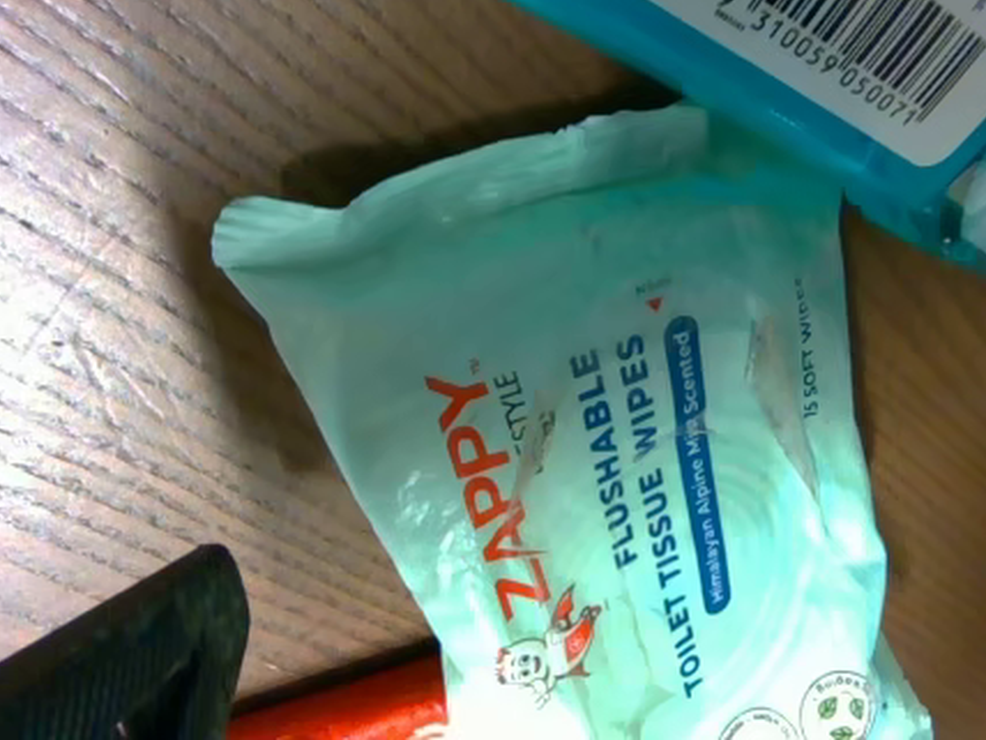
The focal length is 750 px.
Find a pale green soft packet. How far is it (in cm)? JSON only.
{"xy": [558, 328], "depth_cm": 8.9}
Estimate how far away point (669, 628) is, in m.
0.11
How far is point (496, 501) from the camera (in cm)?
9.0
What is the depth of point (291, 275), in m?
0.08
